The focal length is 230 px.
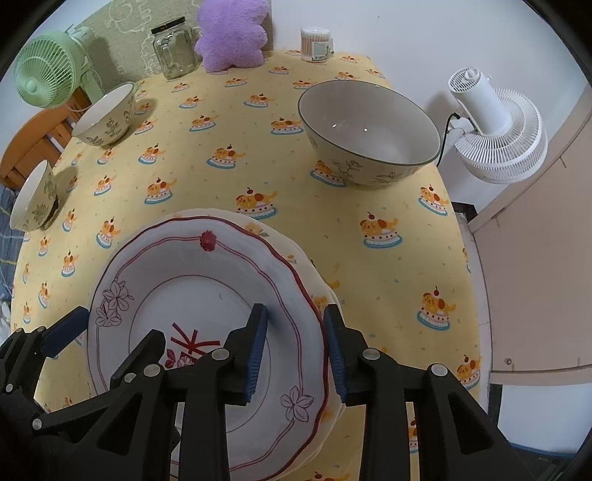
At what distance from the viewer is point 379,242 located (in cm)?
19.0

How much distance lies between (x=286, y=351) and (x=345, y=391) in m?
0.058

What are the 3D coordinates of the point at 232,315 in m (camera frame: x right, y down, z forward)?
(-0.040, 0.040, 0.141)

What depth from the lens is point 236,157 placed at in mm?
226

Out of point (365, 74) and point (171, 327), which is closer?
point (171, 327)

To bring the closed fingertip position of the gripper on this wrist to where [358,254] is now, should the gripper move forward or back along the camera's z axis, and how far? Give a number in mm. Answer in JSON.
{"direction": "forward", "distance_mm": 57}

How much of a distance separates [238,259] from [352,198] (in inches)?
5.03

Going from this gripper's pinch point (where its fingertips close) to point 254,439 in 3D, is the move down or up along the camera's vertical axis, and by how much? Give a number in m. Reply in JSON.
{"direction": "down", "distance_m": 0.079}

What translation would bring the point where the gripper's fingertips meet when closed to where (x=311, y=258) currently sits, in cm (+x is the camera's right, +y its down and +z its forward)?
(1.3, -3.3, 5.5)

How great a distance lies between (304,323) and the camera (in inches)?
4.46

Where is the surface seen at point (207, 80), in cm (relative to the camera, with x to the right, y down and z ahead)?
(-15.6, -31.2, 30.1)

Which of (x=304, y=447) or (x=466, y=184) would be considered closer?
(x=304, y=447)

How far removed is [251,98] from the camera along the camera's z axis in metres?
0.269

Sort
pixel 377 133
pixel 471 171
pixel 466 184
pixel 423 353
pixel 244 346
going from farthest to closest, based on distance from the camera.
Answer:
pixel 466 184, pixel 471 171, pixel 377 133, pixel 423 353, pixel 244 346

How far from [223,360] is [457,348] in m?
0.197

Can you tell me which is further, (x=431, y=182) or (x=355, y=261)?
(x=431, y=182)

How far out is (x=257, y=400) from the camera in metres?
0.121

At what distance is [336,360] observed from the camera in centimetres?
8.5

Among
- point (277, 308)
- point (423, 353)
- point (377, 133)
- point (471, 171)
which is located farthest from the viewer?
point (471, 171)

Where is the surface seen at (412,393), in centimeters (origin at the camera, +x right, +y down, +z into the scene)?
(4.4, 5.2, 6.4)

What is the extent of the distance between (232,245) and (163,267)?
58mm

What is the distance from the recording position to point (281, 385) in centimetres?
11.7

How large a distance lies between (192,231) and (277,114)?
206 millimetres

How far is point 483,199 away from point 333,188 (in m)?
1.212

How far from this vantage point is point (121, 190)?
21.6cm

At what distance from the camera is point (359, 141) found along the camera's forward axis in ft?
0.670

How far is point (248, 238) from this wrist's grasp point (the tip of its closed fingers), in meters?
0.053
